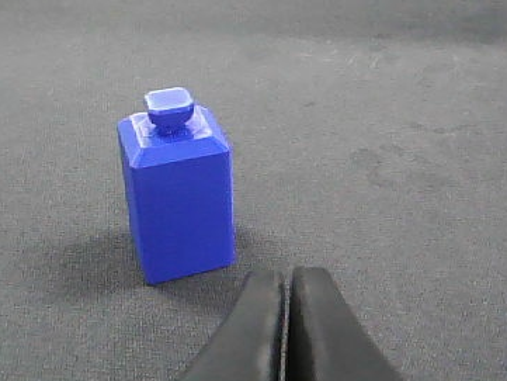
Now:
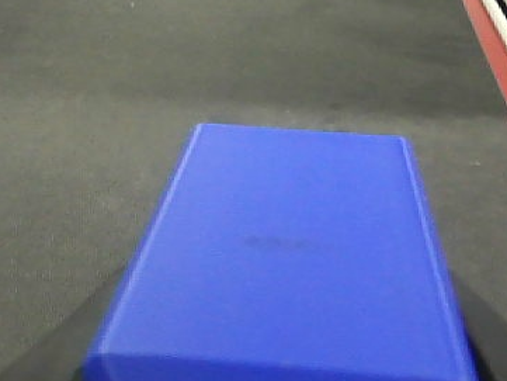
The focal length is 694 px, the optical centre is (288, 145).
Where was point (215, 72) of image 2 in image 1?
[247, 8]
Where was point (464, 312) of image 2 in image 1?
on the gripper
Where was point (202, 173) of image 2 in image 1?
moved
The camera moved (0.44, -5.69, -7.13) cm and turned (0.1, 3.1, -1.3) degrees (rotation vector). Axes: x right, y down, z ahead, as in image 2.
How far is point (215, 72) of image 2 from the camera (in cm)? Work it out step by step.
Match in image 1: (247, 8)
Lens distortion: small
Without the rotation = (247, 8) rotated by (-0.1, -3.1, 1.3) degrees = (212, 7)
Parallax in y = 7 - 72 = -65 px
Pixels from centre = 7 - 145 = -138 px
Depth = (focal length * move down - pixels from centre * move ahead) / parallax = (694 * (-5.69) - (-138) * (-7.13)) / (-65) = (-3948.86 - 983.94) / (-65) = -4932.8 / (-65) = 75.9 cm
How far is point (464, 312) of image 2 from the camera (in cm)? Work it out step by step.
Match in image 1: it moves with the camera, so can't triangulate
Depth: about 10.3 cm
